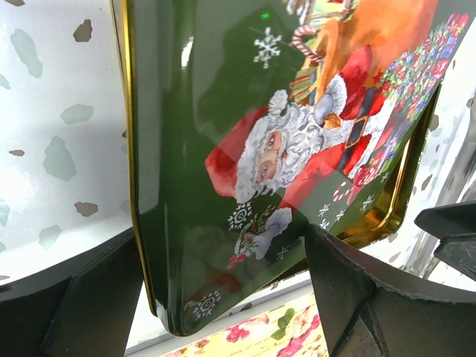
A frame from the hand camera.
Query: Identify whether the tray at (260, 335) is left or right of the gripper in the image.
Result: With respect to the fingers, the tray at (260, 335) is located on the right.
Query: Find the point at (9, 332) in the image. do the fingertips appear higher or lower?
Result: The fingertips are higher in the image.
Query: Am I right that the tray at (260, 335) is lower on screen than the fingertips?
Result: Yes.
